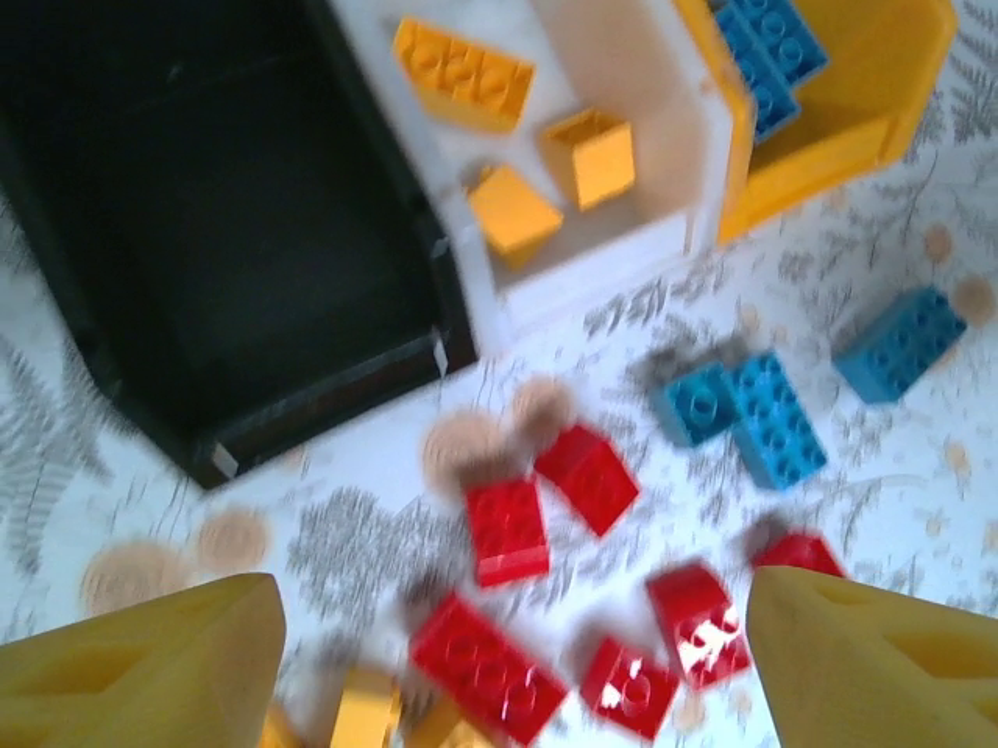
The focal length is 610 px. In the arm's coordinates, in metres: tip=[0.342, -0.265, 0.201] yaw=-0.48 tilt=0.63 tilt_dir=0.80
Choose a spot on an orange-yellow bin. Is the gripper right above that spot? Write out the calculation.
Orange-yellow bin: at (874, 141)
Spot straight below the gripper: (431, 511)
Gap right in the picture ≈ 0.210 m
Gap up in the picture ≈ 0.171 m
Picture right, in the arm's axes = (cos(yaw), sin(yaw)) = (cos(-0.48), sin(-0.48)) = (0.887, -0.462)
Picture up, in the arm's axes = (-sin(yaw), cos(yaw)) = (0.462, 0.887)
Move = gap right * picture right + gap up * picture up = 0.210 * (0.887, -0.462) + 0.171 * (0.462, 0.887) = (0.265, 0.055) m
Target = tip + move = (0.342, -0.265) + (0.265, 0.055) = (0.607, -0.210) m
Length of the move = sqrt(0.265^2 + 0.055^2) = 0.271 m
Lined up (within 0.02 m)? 0.271 >= 0.02, so no
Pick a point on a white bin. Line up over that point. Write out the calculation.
White bin: at (655, 265)
Spot straight below the gripper: (431, 511)
Gap right in the picture ≈ 0.097 m
Gap up in the picture ≈ 0.107 m
Picture right, in the arm's axes = (cos(yaw), sin(yaw)) = (cos(-0.48), sin(-0.48)) = (0.887, -0.462)
Picture up, in the arm's axes = (-sin(yaw), cos(yaw)) = (0.462, 0.887)
Move = gap right * picture right + gap up * picture up = 0.097 * (0.887, -0.462) + 0.107 * (0.462, 0.887) = (0.135, 0.050) m
Target = tip + move = (0.342, -0.265) + (0.135, 0.050) = (0.477, -0.215) m
Length of the move = sqrt(0.135^2 + 0.050^2) = 0.144 m
Lined up before the move (within 0.02 m)? 0.144 >= 0.02, so no
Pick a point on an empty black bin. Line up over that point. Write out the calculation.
Empty black bin: at (236, 234)
Spot straight below the gripper: (431, 511)
Gap right in the picture ≈ -0.087 m
Gap up in the picture ≈ 0.123 m
Picture right, in the arm's axes = (cos(yaw), sin(yaw)) = (cos(-0.48), sin(-0.48)) = (0.887, -0.462)
Picture up, in the arm's axes = (-sin(yaw), cos(yaw)) = (0.462, 0.887)
Move = gap right * picture right + gap up * picture up = -0.087 * (0.887, -0.462) + 0.123 * (0.462, 0.887) = (-0.020, 0.149) m
Target = tip + move = (0.342, -0.265) + (-0.020, 0.149) = (0.322, -0.116) m
Length of the move = sqrt((-0.020)^2 + 0.149^2) = 0.150 m
Lined up before the move (within 0.02 m)? 0.150 >= 0.02, so no
